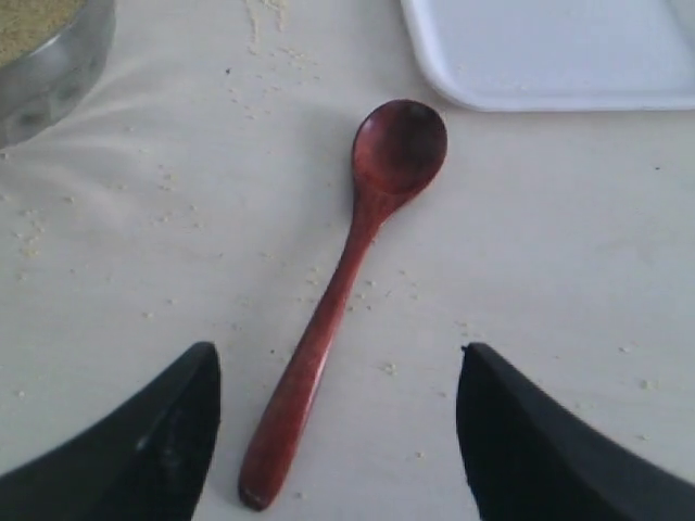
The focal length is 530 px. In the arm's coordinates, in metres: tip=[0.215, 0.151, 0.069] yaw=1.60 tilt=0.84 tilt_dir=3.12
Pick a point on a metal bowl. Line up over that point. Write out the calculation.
Metal bowl: pixel (45, 84)
Where the gripper would land: (321, 435)
Offset right in the image ≈ -0.101 m
Offset up in the image ≈ 0.105 m
Image right, in the arm's axes = (cos(yaw), sin(yaw)) = (cos(1.60), sin(1.60)) = (-0.029, 1.000)
Image up, in the arm's axes = (-sin(yaw), cos(yaw)) = (-1.000, -0.029)
Move = offset right * image right + offset up * image up = -0.101 * (-0.029, 1.000) + 0.105 * (-1.000, -0.029) = (-0.102, -0.104) m
Goal = tip + move = (0.215, 0.151) + (-0.102, -0.104) = (0.113, 0.047) m
Distance to move = sqrt((-0.102)^2 + (-0.104)^2) = 0.146 m
Lined up already (within 0.02 m)? 0.146 >= 0.02, so no
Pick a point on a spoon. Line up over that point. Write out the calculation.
Spoon: pixel (399, 147)
Where the gripper would land: (321, 435)
Offset right in the image ≈ 0.033 m
Offset up in the image ≈ 0.128 m
Image right, in the arm's axes = (cos(yaw), sin(yaw)) = (cos(1.60), sin(1.60)) = (-0.029, 1.000)
Image up, in the arm's axes = (-sin(yaw), cos(yaw)) = (-1.000, -0.029)
Move = offset right * image right + offset up * image up = 0.033 * (-0.029, 1.000) + 0.128 * (-1.000, -0.029) = (-0.129, 0.029) m
Goal = tip + move = (0.215, 0.151) + (-0.129, 0.029) = (0.086, 0.180) m
Distance to move = sqrt((-0.129)^2 + 0.029^2) = 0.132 m
Lined up already (within 0.02 m)? 0.132 >= 0.02, so no
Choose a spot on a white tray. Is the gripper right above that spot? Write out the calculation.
White tray: pixel (493, 54)
Where the gripper would land: (321, 435)
Offset right in the image ≈ 0.093 m
Offset up in the image ≈ 0.209 m
Image right, in the arm's axes = (cos(yaw), sin(yaw)) = (cos(1.60), sin(1.60)) = (-0.029, 1.000)
Image up, in the arm's axes = (-sin(yaw), cos(yaw)) = (-1.000, -0.029)
Move = offset right * image right + offset up * image up = 0.093 * (-0.029, 1.000) + 0.209 * (-1.000, -0.029) = (-0.212, 0.087) m
Goal = tip + move = (0.215, 0.151) + (-0.212, 0.087) = (0.003, 0.238) m
Distance to move = sqrt((-0.212)^2 + 0.087^2) = 0.229 m
Lined up (within 0.02 m)? 0.229 >= 0.02, so no
